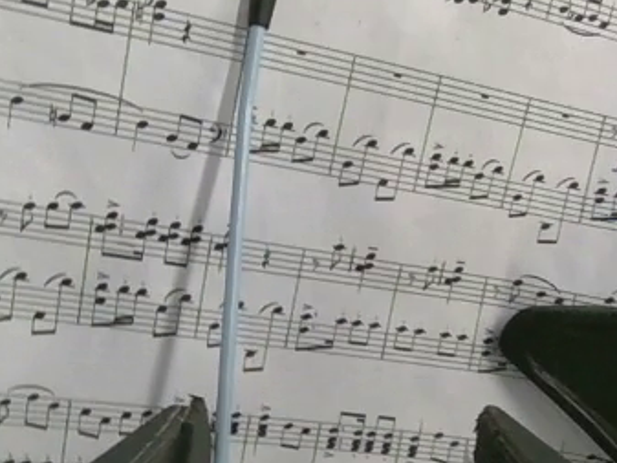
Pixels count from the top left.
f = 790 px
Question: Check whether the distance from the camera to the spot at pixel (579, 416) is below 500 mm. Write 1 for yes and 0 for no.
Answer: 1

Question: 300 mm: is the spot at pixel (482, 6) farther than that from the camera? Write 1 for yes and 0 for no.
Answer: 0

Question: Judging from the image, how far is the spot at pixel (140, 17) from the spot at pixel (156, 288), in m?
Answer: approx 0.06 m

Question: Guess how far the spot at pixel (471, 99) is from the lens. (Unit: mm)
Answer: 183 mm, roughly.

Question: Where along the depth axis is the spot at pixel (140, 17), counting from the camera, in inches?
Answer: That's 7 in.

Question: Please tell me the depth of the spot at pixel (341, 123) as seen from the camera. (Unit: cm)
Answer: Somewhere near 18 cm.

